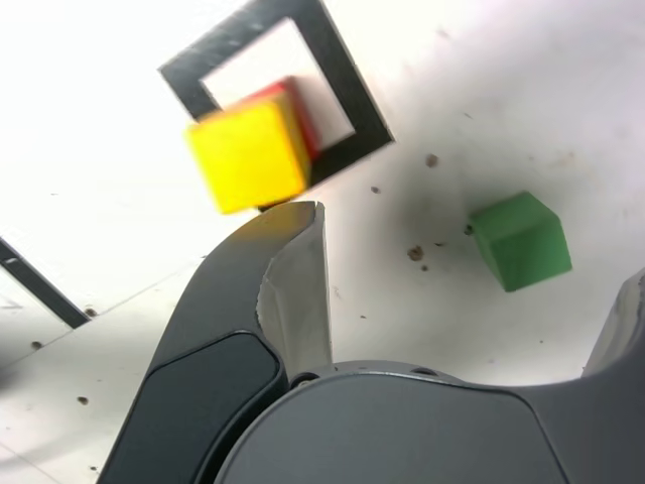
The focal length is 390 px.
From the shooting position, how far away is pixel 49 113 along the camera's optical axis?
0.235 meters

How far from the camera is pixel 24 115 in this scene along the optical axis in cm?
23.6

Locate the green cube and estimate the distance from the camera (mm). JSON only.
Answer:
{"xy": [521, 241], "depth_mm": 220}

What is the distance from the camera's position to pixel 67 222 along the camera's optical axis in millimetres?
269

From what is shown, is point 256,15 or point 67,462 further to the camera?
point 67,462

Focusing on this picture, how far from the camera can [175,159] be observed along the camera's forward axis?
9.72 inches

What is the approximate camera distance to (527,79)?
22.1 centimetres

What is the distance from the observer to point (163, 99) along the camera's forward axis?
0.756 ft

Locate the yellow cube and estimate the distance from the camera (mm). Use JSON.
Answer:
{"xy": [249, 153], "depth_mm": 161}

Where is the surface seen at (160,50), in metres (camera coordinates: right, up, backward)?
(-0.089, 0.107, -0.218)

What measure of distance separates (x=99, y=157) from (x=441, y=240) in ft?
0.755

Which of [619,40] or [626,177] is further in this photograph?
[626,177]

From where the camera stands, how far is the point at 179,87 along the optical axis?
227 millimetres

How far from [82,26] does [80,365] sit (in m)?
0.262

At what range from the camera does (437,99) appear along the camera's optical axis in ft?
0.745

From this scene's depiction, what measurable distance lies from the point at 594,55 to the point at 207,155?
0.215 meters

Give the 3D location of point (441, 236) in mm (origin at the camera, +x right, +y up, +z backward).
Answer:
(83, 4, -267)

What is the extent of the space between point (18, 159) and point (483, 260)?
31.5 centimetres

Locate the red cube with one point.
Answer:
(297, 104)

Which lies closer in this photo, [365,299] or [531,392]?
[531,392]
